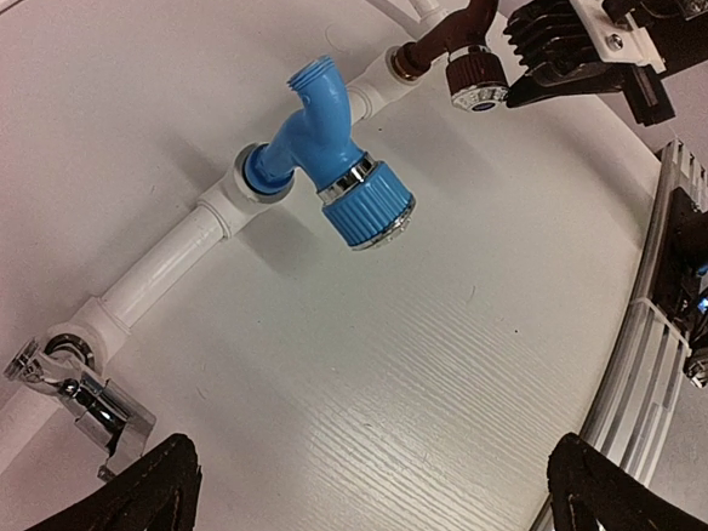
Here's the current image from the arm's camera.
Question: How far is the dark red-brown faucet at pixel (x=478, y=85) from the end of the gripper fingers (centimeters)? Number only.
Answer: 21.6

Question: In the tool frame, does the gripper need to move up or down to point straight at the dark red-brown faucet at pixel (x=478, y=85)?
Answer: up

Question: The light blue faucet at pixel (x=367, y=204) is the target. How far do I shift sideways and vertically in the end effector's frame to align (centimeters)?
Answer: left 0.5 / up 2.8

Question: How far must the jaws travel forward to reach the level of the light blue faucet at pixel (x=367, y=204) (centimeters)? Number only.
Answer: 11.0

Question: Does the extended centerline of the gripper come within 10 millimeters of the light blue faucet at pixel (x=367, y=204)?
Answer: no

